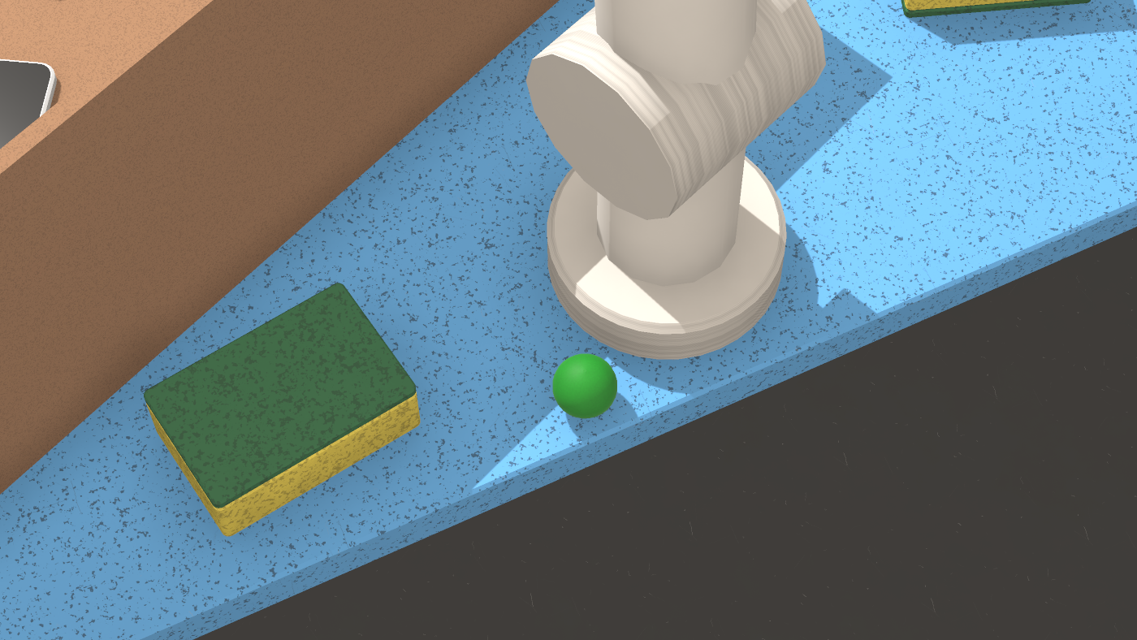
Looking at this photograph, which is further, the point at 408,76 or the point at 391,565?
the point at 391,565

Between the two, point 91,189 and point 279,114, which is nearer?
point 91,189

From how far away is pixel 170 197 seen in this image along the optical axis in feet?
3.549

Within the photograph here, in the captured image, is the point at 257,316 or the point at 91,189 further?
the point at 257,316

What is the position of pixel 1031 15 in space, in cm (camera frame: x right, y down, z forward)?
(26.1, -17.2, 127.2)

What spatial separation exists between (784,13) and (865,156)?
0.224 meters

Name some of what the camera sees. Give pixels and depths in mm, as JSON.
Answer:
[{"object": "sponge", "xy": [283, 408], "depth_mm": 1107}]

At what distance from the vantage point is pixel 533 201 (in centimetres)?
121.3

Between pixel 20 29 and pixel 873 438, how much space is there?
1123 millimetres

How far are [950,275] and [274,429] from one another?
1.196 feet

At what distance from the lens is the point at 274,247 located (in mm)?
1195

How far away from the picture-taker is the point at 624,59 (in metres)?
0.993

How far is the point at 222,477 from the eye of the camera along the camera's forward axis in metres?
1.089

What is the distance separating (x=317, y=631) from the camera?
2080 mm

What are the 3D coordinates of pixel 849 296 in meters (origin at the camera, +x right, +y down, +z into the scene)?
(0.147, -0.013, 1.183)

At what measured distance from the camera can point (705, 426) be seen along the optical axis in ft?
7.155

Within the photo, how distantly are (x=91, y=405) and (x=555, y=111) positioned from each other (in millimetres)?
294

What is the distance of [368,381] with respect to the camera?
1114 millimetres
